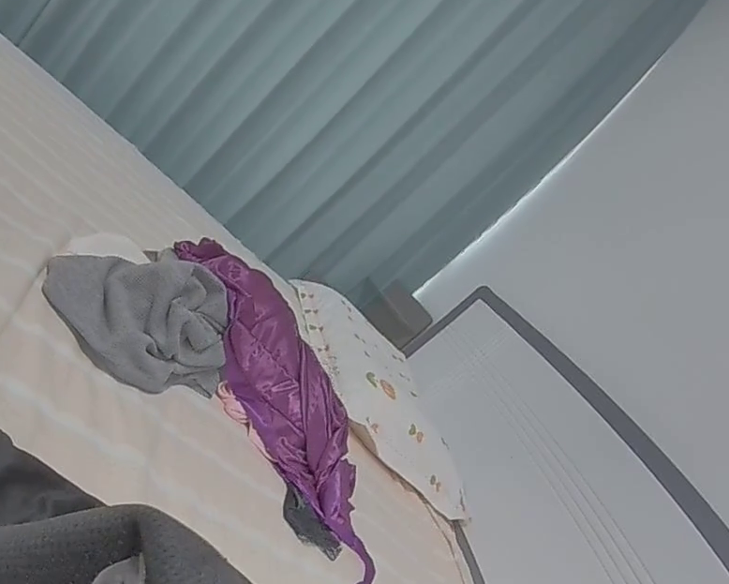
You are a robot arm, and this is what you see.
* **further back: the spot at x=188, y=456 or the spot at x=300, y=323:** The spot at x=300, y=323
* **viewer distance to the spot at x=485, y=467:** 115.9 cm
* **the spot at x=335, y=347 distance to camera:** 113.6 cm
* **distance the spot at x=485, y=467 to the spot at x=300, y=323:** 56.8 cm
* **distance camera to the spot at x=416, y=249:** 193.9 cm
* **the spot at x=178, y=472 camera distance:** 41.0 cm
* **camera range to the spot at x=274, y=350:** 62.5 cm
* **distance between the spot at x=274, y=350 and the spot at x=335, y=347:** 51.6 cm
